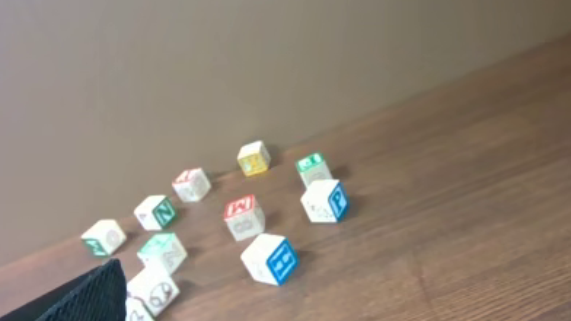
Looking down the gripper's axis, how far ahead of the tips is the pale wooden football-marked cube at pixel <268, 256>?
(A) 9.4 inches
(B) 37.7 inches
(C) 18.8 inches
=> (A) 9.4 inches
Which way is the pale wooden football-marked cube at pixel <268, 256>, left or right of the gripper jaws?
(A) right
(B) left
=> (B) left
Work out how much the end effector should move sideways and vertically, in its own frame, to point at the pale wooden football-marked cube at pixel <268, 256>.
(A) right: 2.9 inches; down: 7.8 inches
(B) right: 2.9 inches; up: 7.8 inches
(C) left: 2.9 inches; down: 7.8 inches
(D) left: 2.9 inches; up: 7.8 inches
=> (C) left: 2.9 inches; down: 7.8 inches
